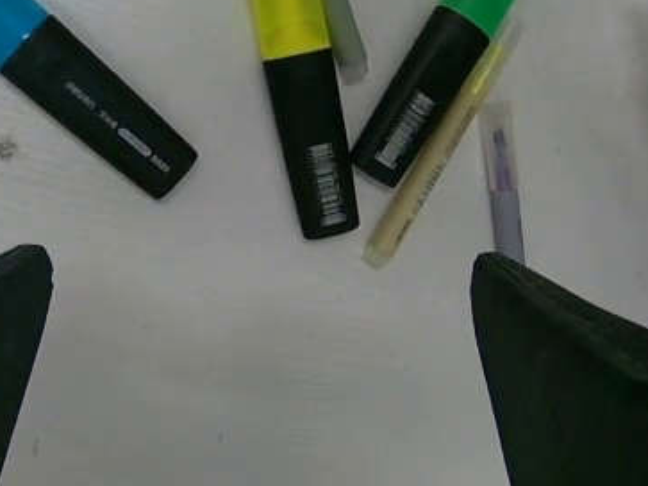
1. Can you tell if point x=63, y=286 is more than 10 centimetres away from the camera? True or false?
true
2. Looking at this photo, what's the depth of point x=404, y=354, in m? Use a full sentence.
In camera coordinates, point x=404, y=354 has a depth of 0.311 metres.
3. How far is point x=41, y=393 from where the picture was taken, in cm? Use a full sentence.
From the lens, point x=41, y=393 is about 26.5 centimetres away.
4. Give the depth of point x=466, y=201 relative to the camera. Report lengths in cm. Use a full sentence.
Point x=466, y=201 is at a depth of 30.7 centimetres.
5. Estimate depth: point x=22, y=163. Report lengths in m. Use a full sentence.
Point x=22, y=163 sits 0.246 metres from the camera.
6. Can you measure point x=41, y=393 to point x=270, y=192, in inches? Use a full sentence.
distance from point x=41, y=393 to point x=270, y=192 is roughly 4.6 inches
